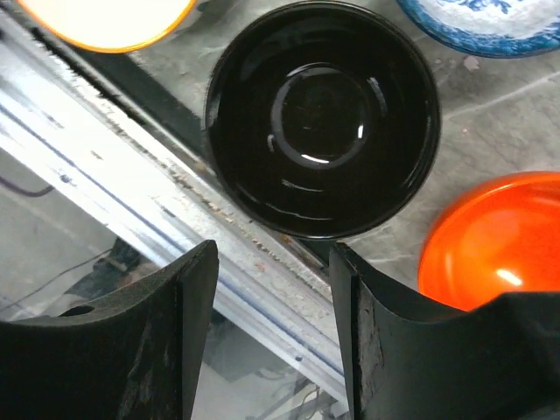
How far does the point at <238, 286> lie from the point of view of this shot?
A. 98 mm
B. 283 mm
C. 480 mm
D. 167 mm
B
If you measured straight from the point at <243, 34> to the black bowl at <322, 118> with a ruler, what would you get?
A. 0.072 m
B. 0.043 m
A
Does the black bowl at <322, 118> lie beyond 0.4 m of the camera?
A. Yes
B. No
B
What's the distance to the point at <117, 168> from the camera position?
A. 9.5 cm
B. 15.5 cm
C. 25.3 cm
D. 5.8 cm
C
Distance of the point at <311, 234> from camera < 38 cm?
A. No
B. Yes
B
